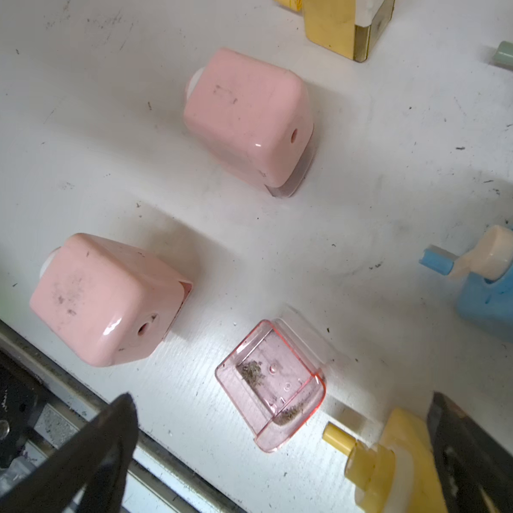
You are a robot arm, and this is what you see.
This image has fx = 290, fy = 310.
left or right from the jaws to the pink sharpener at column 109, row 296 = left
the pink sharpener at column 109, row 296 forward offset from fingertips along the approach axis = 3 inches
